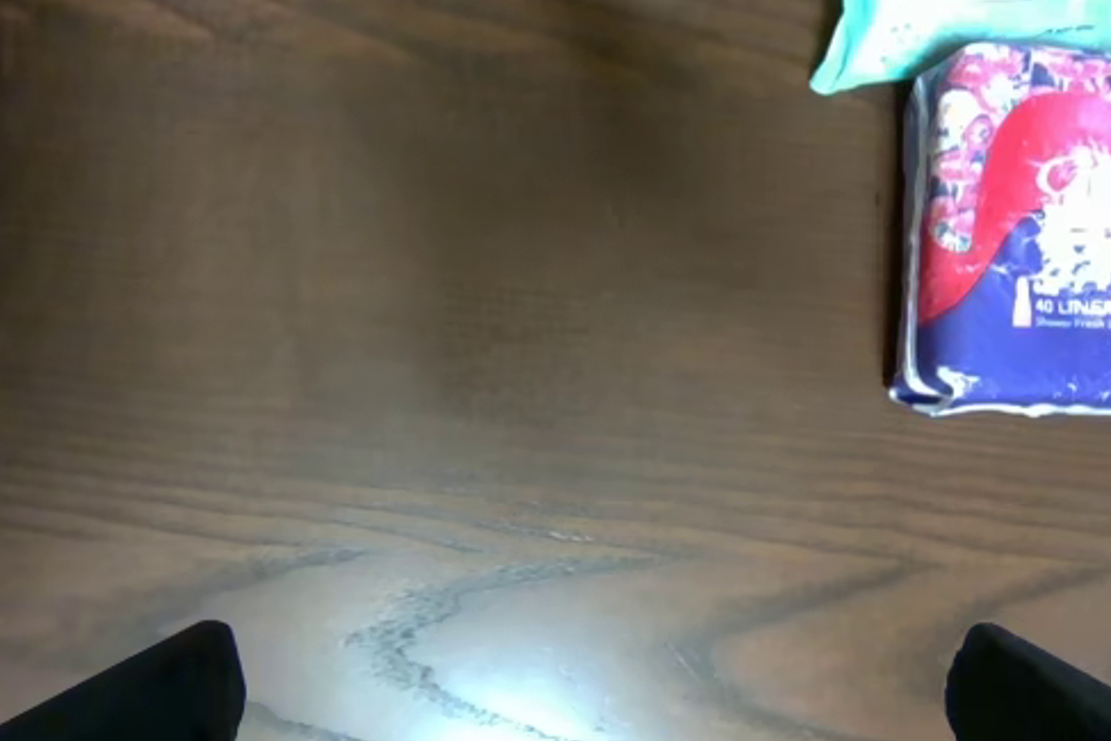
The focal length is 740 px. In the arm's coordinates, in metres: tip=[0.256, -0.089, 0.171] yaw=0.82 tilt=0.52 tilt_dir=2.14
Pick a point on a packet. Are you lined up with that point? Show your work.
Packet: pixel (1098, 277)
Where the gripper would land: (520, 514)
Offset right in the picture ~ 0.185 m
Offset up in the picture ~ 0.083 m
Picture right, in the arm's axes = (cos(yaw), sin(yaw)) = (cos(0.82), sin(0.82)) = (0.682, 0.731)
Picture up, in the arm's axes = (-sin(yaw), cos(yaw)) = (-0.731, 0.682)
Move = offset right * picture right + offset up * picture up = 0.185 * (0.682, 0.731) + 0.083 * (-0.731, 0.682) = (0.065, 0.192) m
New position = tip + move = (0.256, -0.089) + (0.065, 0.192) = (0.321, 0.103) m
Length of the move = sqrt(0.065**2 + 0.192**2) = 0.203 m
Lined up (within 0.02 m)? 0.203 >= 0.02, so no
